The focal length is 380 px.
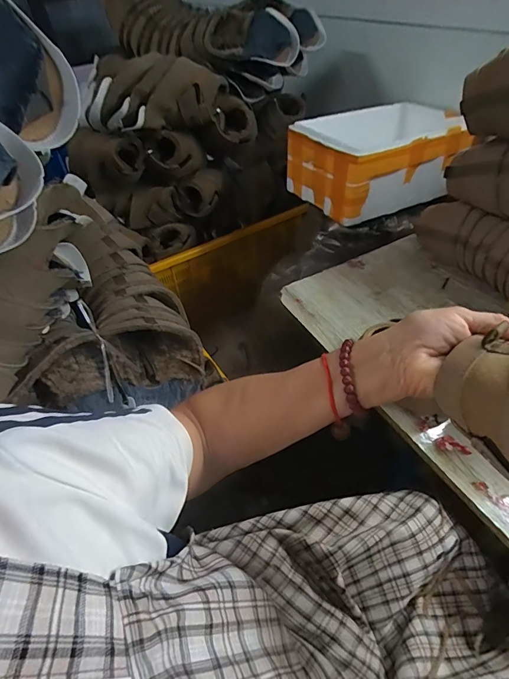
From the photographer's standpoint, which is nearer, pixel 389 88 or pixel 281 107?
pixel 281 107

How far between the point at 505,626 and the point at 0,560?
1.866 feet

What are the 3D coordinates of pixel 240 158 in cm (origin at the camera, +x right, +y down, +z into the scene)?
(-4.6, -60.5, 127.8)

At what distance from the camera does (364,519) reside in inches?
19.26

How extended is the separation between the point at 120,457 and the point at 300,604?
0.333 m

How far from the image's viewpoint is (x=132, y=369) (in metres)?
0.637

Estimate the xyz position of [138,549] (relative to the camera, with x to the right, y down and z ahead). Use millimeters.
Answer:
(-68, 123, 224)

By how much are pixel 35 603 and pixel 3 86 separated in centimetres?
58.6

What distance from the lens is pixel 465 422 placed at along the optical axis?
0.275m

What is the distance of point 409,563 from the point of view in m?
0.464

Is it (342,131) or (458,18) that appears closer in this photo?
(342,131)

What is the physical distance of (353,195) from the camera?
861mm

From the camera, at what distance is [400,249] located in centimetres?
90.1

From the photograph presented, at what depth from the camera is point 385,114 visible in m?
1.095

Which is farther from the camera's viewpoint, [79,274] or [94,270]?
[94,270]

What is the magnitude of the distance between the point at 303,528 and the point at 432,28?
173.7 centimetres

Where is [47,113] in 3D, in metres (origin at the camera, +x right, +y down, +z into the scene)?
(-0.264, -0.289, 0.488)

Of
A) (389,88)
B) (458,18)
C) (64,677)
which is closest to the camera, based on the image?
(64,677)

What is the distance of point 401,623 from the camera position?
48.2 centimetres

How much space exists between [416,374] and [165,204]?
3.623 feet

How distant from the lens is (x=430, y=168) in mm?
915

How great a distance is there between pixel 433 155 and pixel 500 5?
2.992 ft

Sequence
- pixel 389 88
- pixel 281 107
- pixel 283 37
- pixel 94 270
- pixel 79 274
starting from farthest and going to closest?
pixel 389 88, pixel 281 107, pixel 283 37, pixel 94 270, pixel 79 274
